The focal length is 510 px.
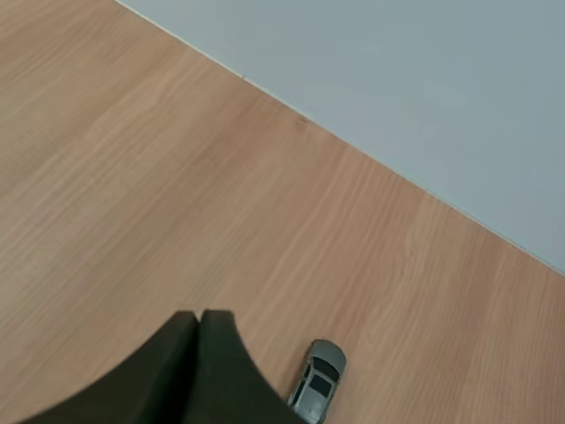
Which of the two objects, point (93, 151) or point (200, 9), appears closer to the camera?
point (93, 151)

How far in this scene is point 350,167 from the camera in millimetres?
461

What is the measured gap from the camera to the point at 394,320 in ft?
1.28

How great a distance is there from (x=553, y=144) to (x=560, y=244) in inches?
4.25

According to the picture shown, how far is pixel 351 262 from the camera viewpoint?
407 millimetres

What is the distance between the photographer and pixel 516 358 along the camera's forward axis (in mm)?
407

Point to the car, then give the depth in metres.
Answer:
[317, 382], 0.325 metres

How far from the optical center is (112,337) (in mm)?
323

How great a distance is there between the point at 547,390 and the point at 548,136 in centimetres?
19.5

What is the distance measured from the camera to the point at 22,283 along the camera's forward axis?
1.058 feet

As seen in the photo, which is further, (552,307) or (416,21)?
(552,307)

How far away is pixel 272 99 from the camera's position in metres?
0.48

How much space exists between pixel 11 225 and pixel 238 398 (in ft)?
1.05

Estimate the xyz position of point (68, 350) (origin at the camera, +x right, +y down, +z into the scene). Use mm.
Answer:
(-133, 86, 310)

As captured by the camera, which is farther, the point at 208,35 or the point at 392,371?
the point at 208,35

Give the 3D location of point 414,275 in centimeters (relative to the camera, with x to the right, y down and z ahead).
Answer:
(10.7, 5.2, 41.9)

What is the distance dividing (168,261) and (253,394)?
29.3 cm

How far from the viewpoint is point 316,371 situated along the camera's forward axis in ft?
1.08
